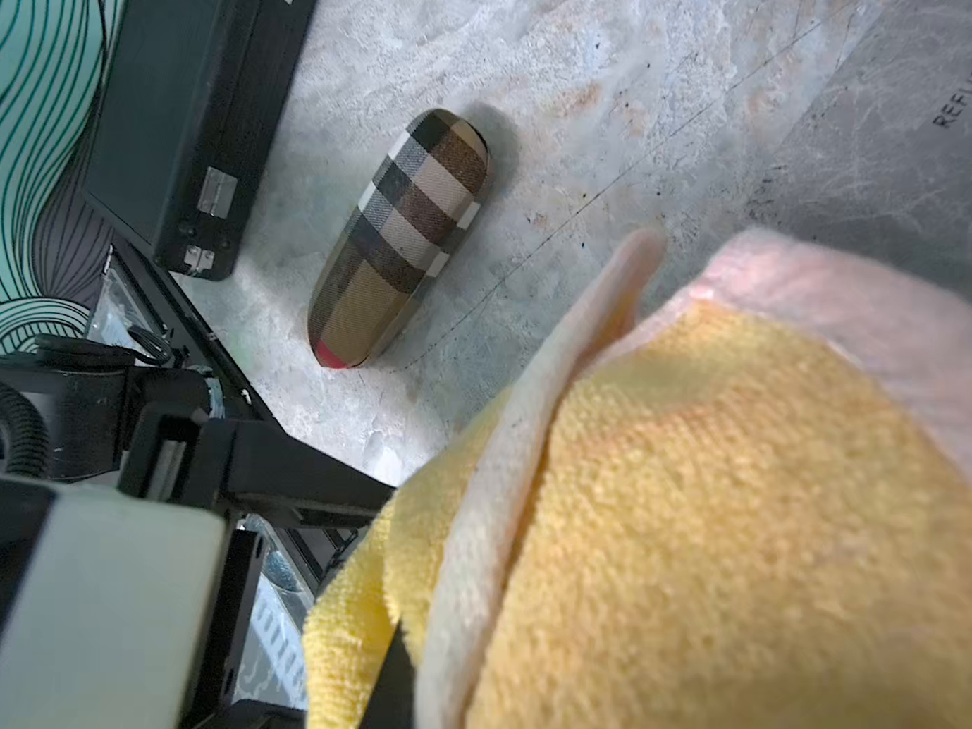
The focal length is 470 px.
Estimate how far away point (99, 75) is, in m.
0.504
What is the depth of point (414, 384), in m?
0.302
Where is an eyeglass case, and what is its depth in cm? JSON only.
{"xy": [402, 239], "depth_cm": 26.9}
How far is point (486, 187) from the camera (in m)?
0.271
